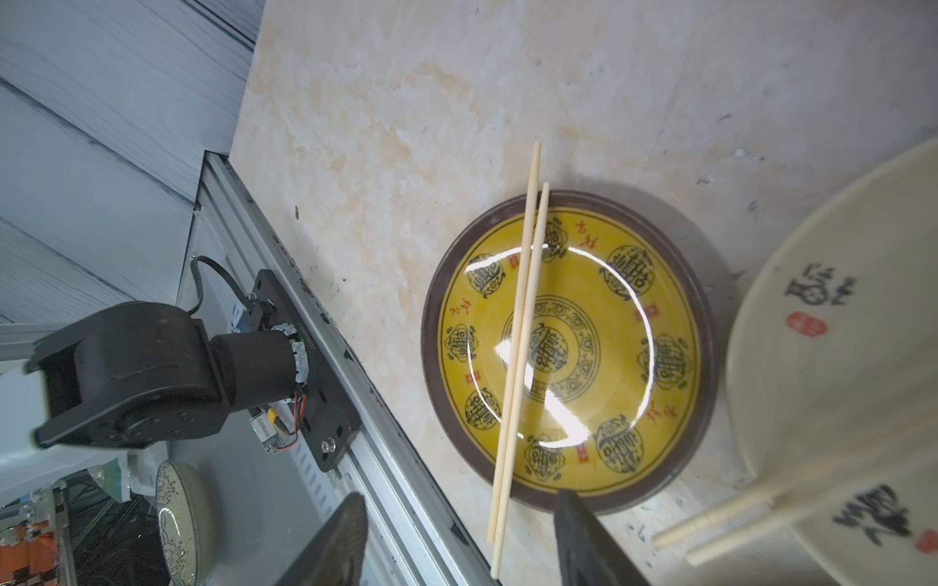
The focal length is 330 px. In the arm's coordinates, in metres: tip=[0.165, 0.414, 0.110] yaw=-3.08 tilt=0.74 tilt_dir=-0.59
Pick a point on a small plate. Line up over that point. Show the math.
Small plate: at (620, 393)
Going straight down, the gripper lands at: (573, 409)
Gap right in the picture ≈ 0.023 m
Gap up in the picture ≈ 0.012 m
Picture right, in the arm's axes = (cos(yaw), sin(yaw)) = (cos(-3.08), sin(-3.08)) = (-0.998, -0.062)
Picture up, in the arm's axes = (-sin(yaw), cos(yaw)) = (0.062, -0.998)
Move = gap right × picture right + gap up × picture up = 0.023 × (-0.998, -0.062) + 0.012 × (0.062, -0.998) = (-0.022, -0.013) m
Target = tip + move = (0.165, 0.414) + (-0.022, -0.013) = (0.143, 0.401) m
Length of the move = √((-0.022)² + (-0.013)²) = 0.026 m
Lined up before the move (within 0.02 m)? 0.026 ≥ 0.02, so no
